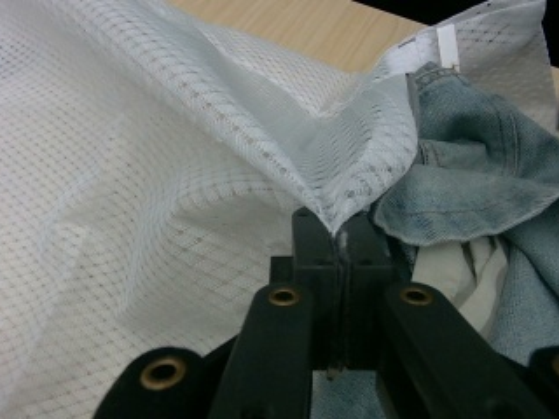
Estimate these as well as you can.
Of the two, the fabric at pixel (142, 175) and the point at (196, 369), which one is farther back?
The fabric at pixel (142, 175).
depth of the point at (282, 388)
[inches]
It's roughly 2.1 in from the lens.
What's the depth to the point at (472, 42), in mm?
Roughly 208 mm.
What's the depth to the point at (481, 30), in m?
0.204 m or so.
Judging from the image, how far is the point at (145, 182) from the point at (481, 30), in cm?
Roughly 20.3 cm.
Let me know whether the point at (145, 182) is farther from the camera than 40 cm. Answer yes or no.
no
